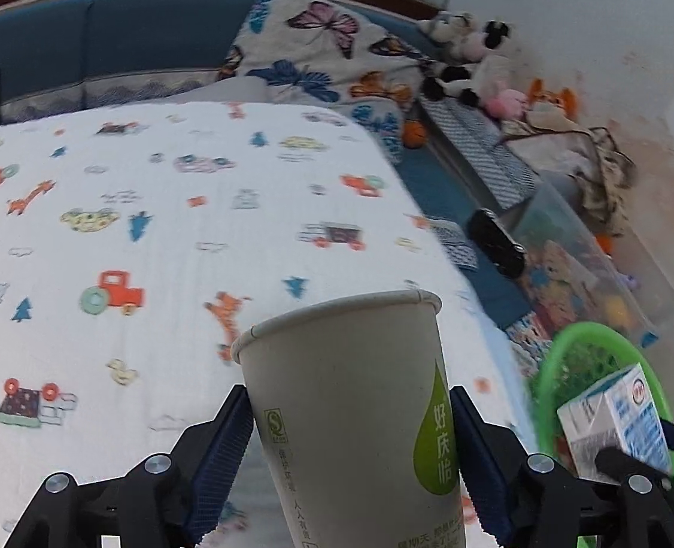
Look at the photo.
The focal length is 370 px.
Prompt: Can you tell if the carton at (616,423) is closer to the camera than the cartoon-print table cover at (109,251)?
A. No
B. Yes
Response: B

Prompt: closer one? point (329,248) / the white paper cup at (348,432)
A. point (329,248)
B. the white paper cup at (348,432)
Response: B

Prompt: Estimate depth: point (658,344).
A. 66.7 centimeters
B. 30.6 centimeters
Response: A

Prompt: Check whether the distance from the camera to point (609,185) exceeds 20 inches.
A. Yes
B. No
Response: A

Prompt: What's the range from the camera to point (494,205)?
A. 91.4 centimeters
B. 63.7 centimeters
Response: A

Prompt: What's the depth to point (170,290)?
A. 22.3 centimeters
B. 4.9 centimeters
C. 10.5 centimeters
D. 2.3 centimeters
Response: A

